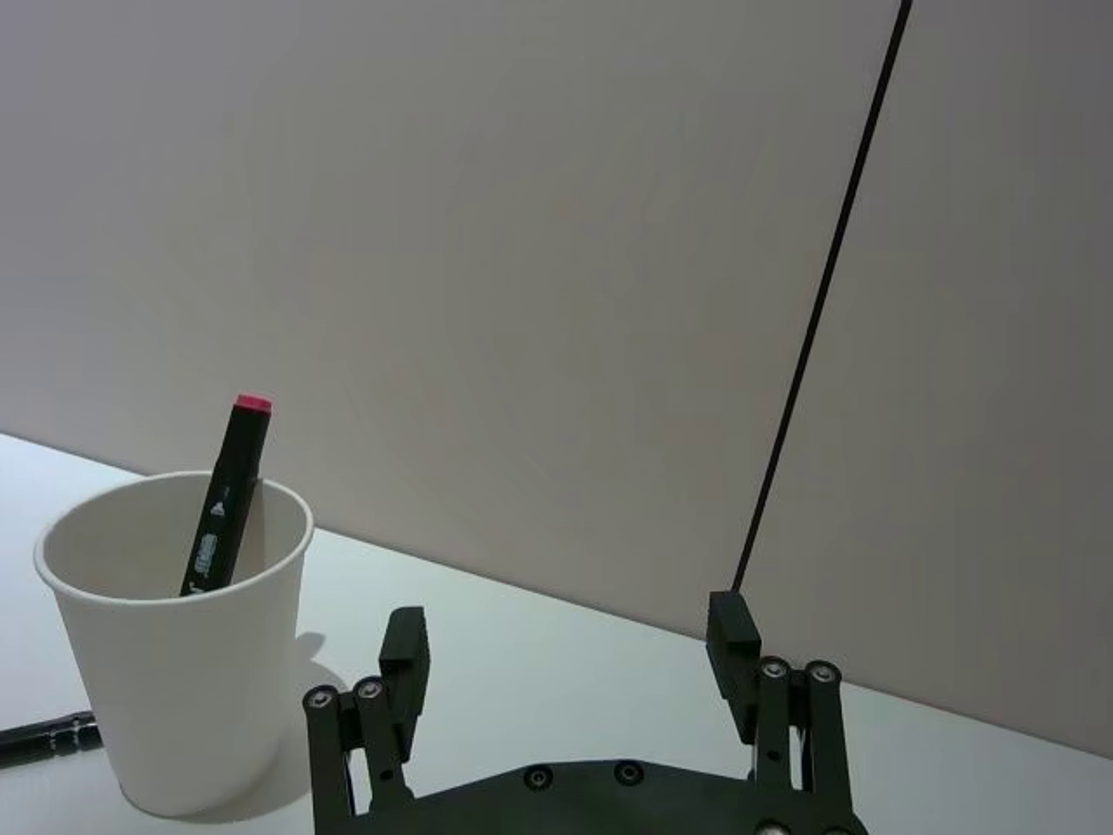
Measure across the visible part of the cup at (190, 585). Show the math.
Physical size ≈ 13.5 cm
Opposite edges: (149, 476), (261, 774)
Size in pixels = √((261 − 149)² + (774 − 476)²) = 318 px
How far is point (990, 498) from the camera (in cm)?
33.4
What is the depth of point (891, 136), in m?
0.29
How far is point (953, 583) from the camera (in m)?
0.35
